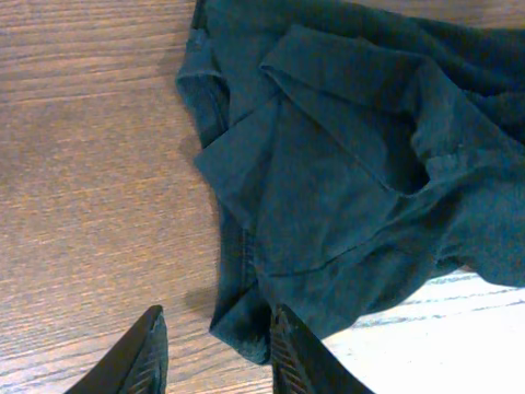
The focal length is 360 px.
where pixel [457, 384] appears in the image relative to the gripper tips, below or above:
below
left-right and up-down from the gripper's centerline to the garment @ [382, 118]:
right 9.3 cm; up 2.3 cm
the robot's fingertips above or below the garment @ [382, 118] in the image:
below
